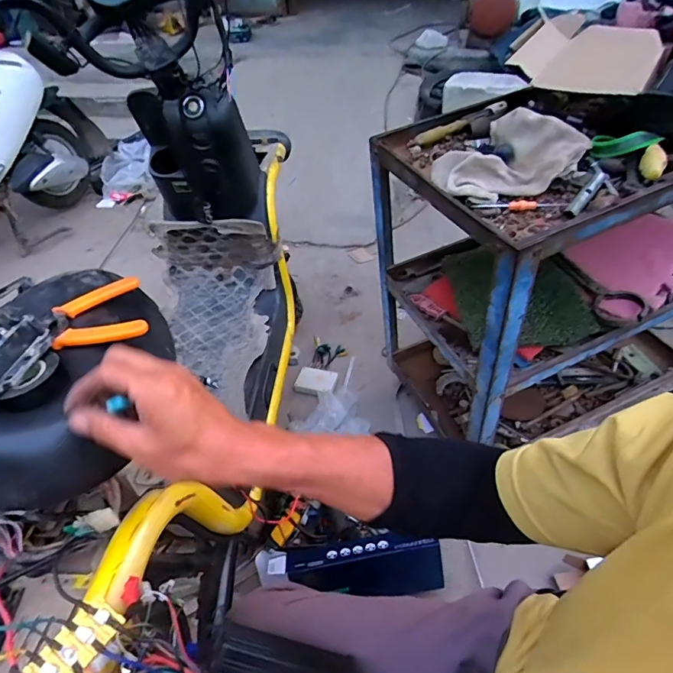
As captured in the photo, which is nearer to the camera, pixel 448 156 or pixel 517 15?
pixel 448 156

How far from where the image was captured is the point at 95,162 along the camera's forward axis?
6.835 feet

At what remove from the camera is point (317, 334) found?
1346 millimetres

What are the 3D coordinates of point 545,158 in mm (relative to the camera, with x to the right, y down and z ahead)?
(313, -266, 657)

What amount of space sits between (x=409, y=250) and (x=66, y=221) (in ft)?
4.894

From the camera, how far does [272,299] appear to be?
1024 millimetres

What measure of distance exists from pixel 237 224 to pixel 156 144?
0.690 feet

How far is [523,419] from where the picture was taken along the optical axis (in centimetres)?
102.8

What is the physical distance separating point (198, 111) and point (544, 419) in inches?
38.27

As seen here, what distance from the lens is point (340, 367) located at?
1.292 m

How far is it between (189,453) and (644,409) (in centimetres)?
32.3

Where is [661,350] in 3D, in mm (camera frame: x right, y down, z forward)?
(804, 34, 1086)

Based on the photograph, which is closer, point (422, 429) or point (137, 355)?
point (137, 355)

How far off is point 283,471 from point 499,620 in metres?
0.343

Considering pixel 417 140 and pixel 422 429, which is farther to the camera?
pixel 422 429

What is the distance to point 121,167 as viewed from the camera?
205.1 cm

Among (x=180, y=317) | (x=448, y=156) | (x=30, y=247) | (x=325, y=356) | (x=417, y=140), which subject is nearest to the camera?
(x=448, y=156)

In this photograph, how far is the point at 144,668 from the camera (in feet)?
1.294

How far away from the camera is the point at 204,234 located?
957 millimetres

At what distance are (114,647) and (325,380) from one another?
891mm

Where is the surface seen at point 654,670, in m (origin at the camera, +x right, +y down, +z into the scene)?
(0.169, 0.178, 0.233)

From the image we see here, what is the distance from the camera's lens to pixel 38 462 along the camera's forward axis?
1.234 feet

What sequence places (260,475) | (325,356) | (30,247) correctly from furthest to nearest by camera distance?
(30,247), (325,356), (260,475)
